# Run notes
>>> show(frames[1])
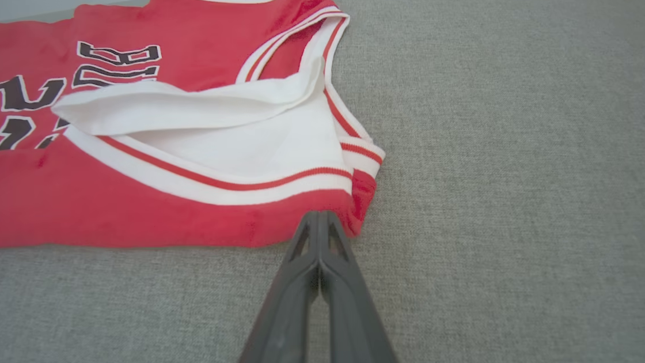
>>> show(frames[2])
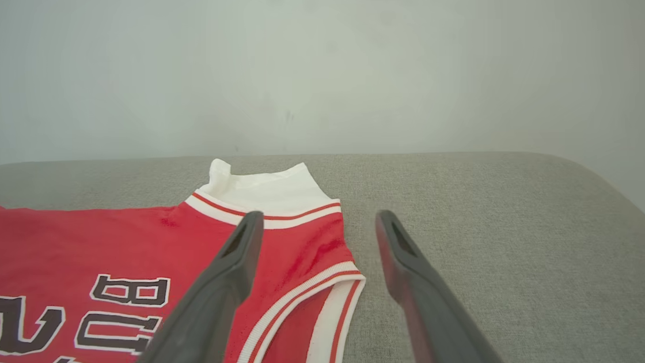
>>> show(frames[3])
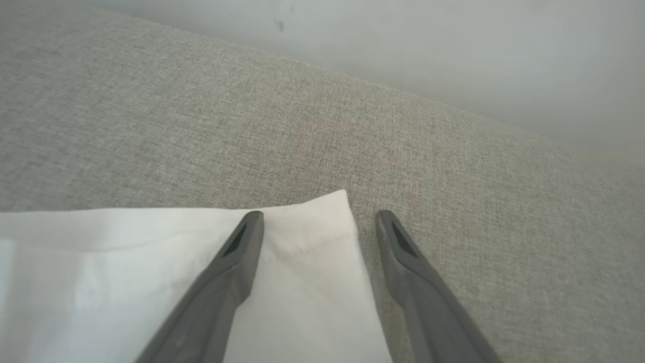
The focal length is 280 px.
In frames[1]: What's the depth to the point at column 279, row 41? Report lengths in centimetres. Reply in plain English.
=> Around 19.9 cm.
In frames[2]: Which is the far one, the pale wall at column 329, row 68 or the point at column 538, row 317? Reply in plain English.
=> The pale wall at column 329, row 68 is deeper.
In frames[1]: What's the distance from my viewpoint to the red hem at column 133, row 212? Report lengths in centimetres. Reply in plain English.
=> It's about 12.9 cm away.
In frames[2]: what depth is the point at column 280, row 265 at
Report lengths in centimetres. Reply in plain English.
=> Estimated at 21.8 cm.
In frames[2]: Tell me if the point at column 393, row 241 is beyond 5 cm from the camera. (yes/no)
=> Yes.
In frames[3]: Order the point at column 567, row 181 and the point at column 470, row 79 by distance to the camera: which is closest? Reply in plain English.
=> Should be the point at column 567, row 181.
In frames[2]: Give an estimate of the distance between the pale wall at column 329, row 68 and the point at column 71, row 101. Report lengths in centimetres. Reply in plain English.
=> It's about 52.4 cm.
